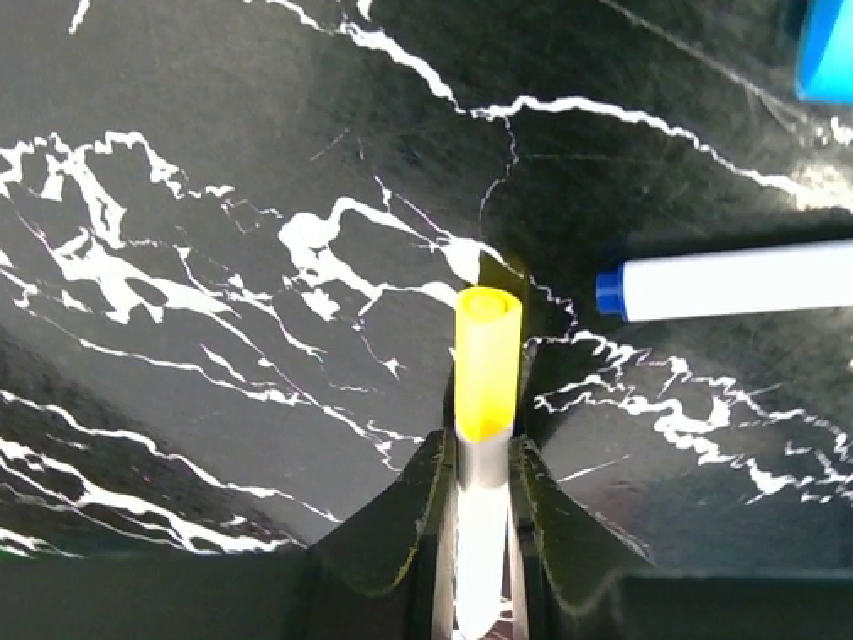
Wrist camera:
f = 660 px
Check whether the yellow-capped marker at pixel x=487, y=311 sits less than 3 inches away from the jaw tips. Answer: Yes.
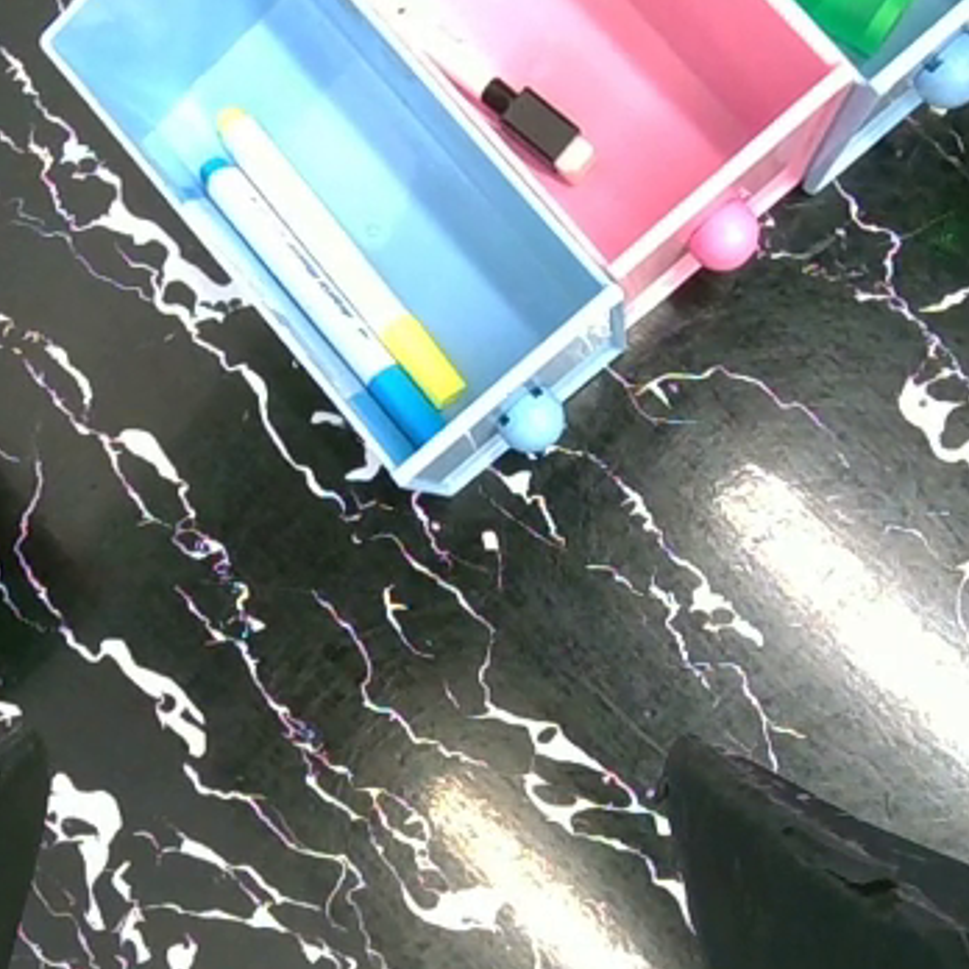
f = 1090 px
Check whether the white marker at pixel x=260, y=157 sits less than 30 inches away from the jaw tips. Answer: Yes.
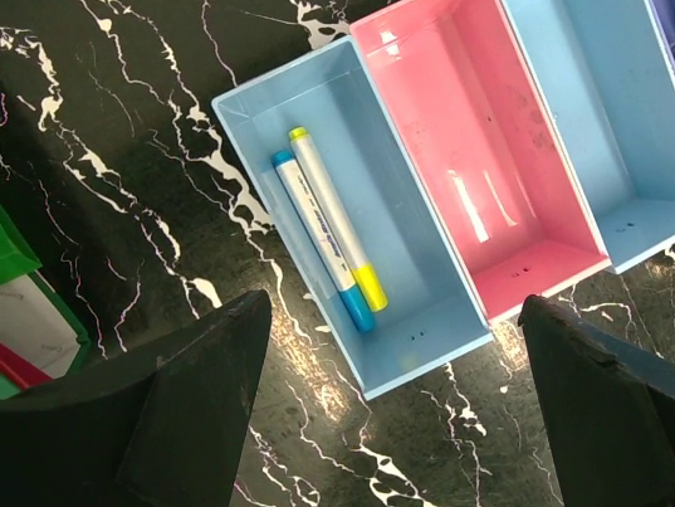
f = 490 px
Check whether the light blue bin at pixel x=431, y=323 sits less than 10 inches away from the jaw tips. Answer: Yes.
